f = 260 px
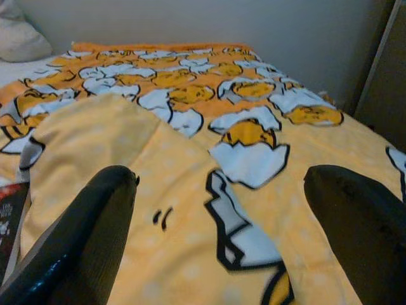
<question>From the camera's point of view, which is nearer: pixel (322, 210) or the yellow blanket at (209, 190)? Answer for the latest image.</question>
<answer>Pixel (322, 210).</answer>
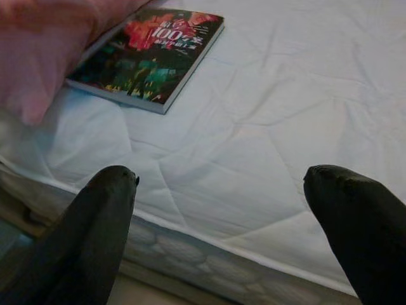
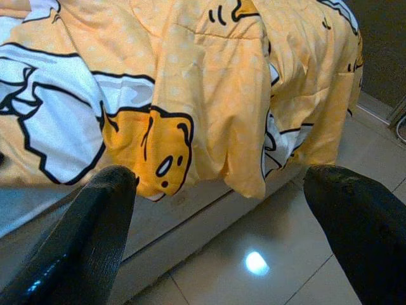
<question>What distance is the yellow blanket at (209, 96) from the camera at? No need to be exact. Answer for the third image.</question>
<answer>35 cm.</answer>
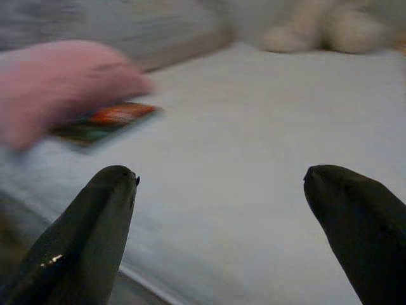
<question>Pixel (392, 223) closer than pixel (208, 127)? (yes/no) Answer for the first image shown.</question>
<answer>Yes.</answer>
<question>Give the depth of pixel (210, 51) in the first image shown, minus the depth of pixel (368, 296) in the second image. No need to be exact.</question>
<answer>98 cm.</answer>
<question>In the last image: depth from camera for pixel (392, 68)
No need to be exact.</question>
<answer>78 cm.</answer>
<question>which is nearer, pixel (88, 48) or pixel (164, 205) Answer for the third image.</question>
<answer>Pixel (88, 48).</answer>
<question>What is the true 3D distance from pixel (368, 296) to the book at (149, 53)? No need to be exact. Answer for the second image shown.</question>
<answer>34 cm.</answer>
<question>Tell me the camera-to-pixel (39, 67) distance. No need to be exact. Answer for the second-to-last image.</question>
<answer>31 cm.</answer>
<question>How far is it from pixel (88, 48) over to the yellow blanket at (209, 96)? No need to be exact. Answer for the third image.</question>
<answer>18 cm.</answer>
